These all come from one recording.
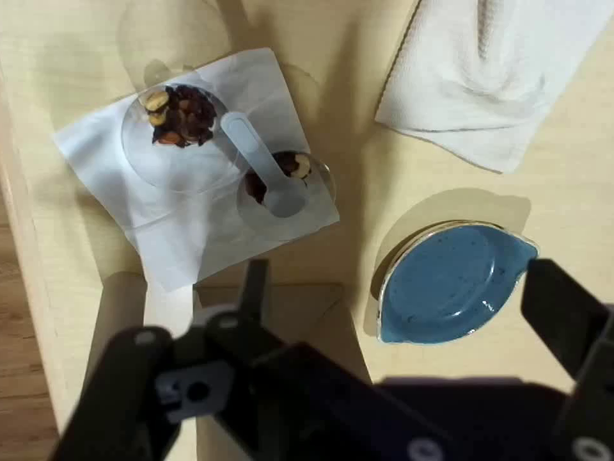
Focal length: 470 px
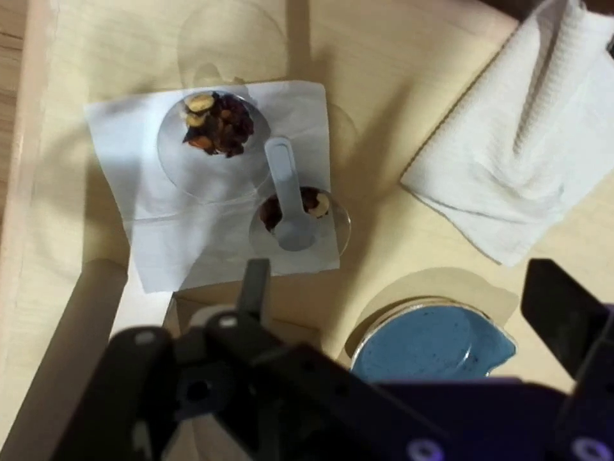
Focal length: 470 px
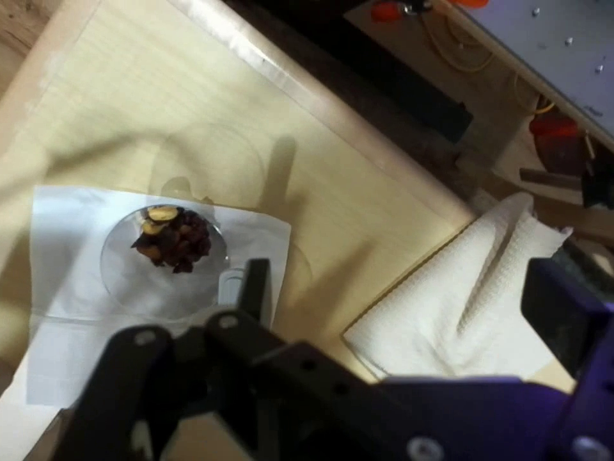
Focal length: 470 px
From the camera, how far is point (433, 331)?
approximately 44.7 cm

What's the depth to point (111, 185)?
approximately 37.4 cm

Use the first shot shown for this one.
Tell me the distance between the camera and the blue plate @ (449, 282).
approximately 59.5 cm

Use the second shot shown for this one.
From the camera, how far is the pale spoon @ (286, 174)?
approximately 35.5 cm

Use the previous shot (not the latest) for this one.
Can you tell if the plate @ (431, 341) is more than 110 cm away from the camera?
no

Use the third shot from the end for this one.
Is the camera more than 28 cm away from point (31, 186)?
yes

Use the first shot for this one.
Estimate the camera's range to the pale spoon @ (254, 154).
approximately 37.2 cm

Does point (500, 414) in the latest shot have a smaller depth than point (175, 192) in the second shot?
yes

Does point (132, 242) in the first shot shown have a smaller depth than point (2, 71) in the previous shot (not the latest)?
yes

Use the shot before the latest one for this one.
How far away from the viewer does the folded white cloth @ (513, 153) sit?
approximately 44.6 cm

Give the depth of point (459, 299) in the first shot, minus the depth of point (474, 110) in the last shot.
-62.2 cm

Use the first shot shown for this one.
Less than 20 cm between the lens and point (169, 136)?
no

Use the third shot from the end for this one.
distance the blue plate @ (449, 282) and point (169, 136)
approximately 38.4 cm

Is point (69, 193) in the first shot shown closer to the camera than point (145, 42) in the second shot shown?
no

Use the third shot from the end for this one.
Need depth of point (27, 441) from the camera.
approximately 166.4 cm

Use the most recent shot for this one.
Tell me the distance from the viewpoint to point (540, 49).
approximately 38.3 cm

